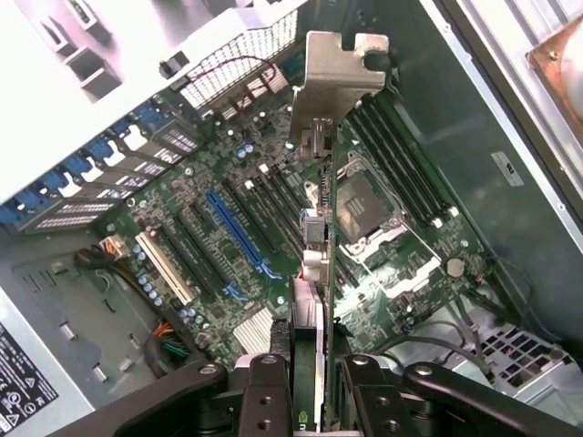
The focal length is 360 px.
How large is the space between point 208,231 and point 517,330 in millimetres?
345

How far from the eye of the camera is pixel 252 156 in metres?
0.371

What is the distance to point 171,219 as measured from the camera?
37.3cm

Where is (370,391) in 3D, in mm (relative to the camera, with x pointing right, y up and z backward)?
(20, -42, -87)

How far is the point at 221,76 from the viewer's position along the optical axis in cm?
29.8

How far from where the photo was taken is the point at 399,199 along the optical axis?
0.375 m

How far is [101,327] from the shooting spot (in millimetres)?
293

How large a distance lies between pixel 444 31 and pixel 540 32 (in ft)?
0.870

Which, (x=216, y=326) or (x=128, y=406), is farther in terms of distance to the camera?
(x=216, y=326)

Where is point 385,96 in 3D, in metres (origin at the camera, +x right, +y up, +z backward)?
(0.097, 0.130, -0.366)

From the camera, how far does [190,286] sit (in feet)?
1.232

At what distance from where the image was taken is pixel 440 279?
0.382 m

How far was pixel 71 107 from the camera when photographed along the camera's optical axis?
384 millimetres

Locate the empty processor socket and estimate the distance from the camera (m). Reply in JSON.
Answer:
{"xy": [361, 205], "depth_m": 0.375}

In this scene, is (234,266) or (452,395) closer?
(452,395)

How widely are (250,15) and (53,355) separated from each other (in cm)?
25.5

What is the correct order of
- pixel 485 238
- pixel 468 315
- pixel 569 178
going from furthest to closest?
pixel 468 315 → pixel 485 238 → pixel 569 178

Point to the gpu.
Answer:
(315, 273)

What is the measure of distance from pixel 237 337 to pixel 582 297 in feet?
0.993
